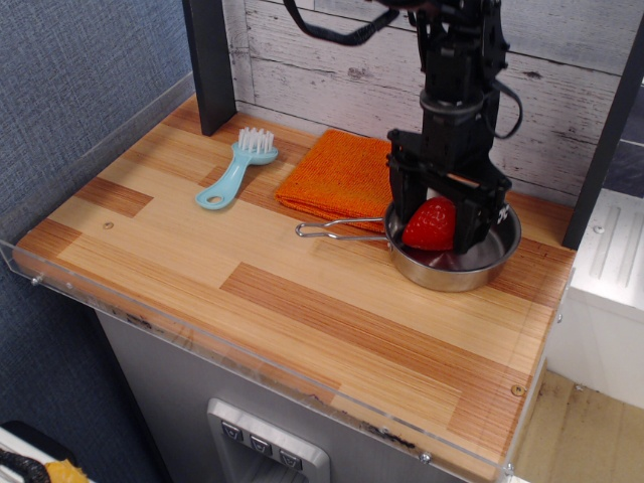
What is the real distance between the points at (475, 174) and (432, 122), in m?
0.045
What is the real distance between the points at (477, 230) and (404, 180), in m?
0.064
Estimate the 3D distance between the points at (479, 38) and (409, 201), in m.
0.133
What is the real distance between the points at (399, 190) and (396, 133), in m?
0.042
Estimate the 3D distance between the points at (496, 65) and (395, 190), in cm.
11.8
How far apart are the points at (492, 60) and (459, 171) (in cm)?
7.3
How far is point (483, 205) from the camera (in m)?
0.406
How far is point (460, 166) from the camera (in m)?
0.410
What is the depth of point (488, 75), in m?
0.374
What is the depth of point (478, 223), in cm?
41.4
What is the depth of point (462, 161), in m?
0.412
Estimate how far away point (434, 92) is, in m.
0.386
